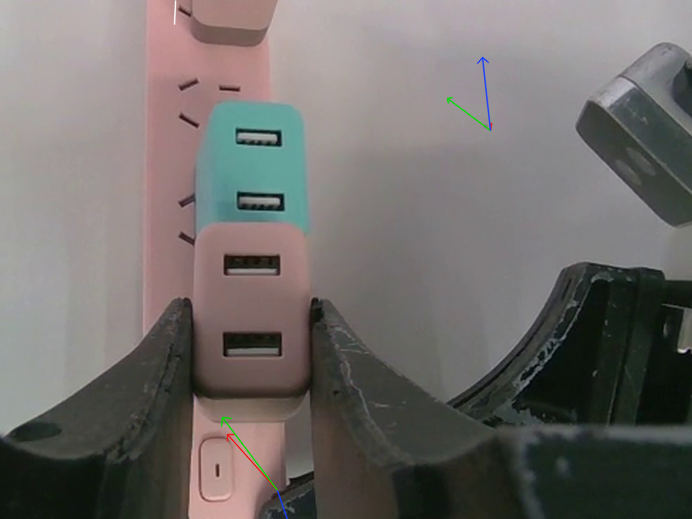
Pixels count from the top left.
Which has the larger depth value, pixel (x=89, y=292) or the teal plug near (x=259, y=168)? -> pixel (x=89, y=292)
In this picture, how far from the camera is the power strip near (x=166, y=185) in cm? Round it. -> 18 cm
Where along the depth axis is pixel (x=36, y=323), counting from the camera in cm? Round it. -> 20 cm
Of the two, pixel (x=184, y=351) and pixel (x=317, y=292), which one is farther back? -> pixel (x=317, y=292)
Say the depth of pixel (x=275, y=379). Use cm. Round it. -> 13 cm
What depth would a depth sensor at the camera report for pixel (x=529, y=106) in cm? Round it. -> 28 cm
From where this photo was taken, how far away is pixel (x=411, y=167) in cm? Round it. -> 25 cm
